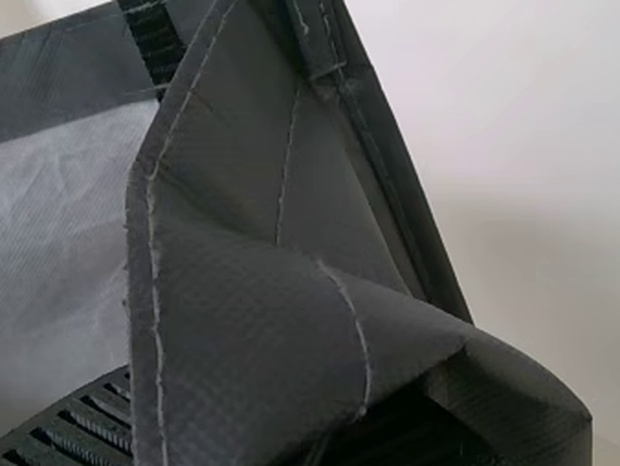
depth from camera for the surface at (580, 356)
Its depth is about 0.453 m.
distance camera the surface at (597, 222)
I'd estimate 0.384 m.
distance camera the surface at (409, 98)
About 0.446 m.
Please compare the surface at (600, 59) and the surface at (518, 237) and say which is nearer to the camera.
The surface at (600, 59) is closer to the camera.
